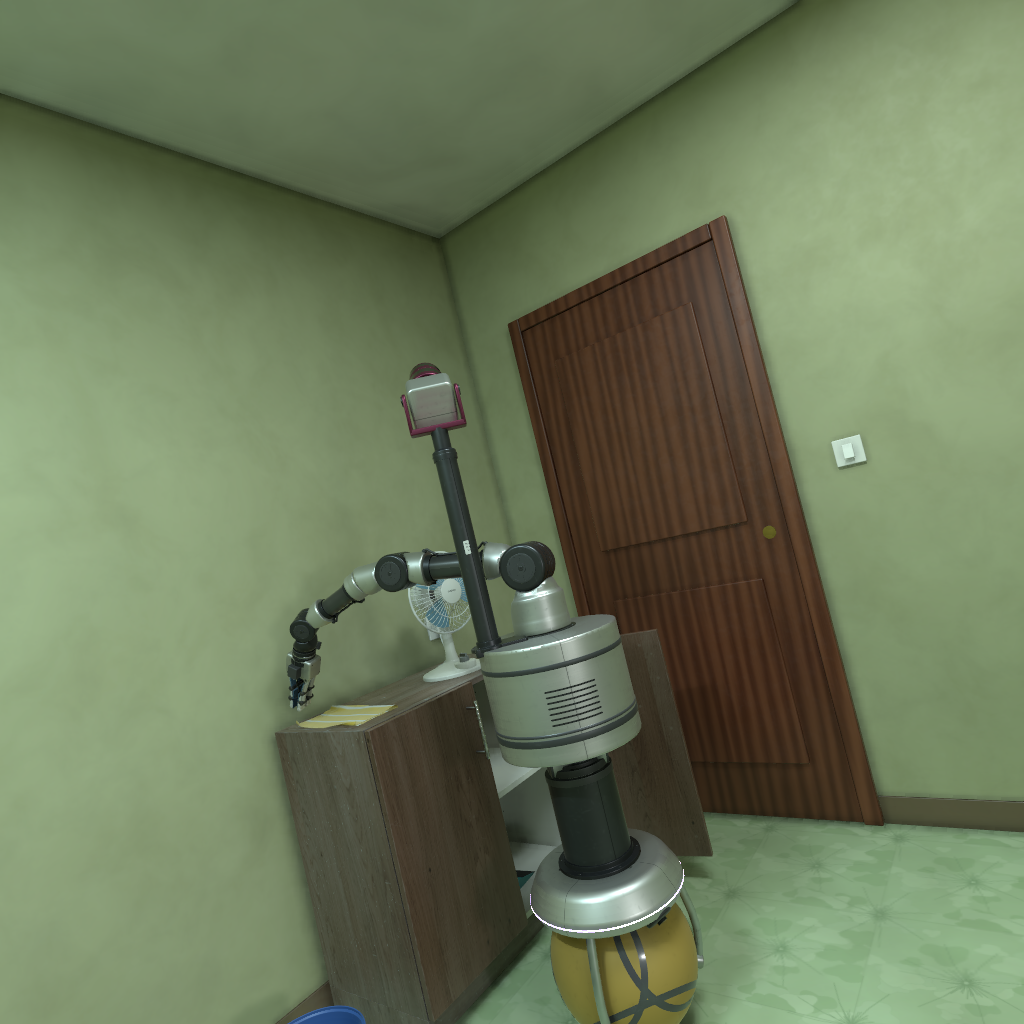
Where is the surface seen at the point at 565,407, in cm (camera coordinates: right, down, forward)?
(21.8, -42.6, 268.1)

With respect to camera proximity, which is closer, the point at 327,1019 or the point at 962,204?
the point at 327,1019

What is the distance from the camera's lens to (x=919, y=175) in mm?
1912

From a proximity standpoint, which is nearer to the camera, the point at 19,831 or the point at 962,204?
the point at 19,831

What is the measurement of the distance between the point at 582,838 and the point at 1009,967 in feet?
3.21

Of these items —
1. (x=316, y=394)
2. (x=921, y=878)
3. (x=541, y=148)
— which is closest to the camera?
(x=921, y=878)

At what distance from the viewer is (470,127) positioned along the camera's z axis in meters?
2.28

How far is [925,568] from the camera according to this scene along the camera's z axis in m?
2.01

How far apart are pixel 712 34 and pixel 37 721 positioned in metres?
2.70

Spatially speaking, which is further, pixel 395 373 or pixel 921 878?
pixel 395 373

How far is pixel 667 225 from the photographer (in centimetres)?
237.1

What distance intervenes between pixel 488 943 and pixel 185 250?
2185mm

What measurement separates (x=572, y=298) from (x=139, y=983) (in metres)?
2.47

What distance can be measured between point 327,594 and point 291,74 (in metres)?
1.53

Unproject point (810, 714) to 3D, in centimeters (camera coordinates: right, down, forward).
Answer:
(101.2, 68.7, 223.3)

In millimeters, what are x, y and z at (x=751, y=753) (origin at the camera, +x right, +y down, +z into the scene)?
(858, 865, 2359)

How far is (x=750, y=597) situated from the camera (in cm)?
230.3

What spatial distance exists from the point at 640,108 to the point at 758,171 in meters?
0.53

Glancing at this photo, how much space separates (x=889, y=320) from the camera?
6.542 ft

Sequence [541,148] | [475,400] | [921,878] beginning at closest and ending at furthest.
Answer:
[921,878] < [541,148] < [475,400]

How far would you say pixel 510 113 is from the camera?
2256mm

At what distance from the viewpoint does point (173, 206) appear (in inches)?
79.00

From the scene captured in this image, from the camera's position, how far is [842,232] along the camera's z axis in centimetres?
204.4
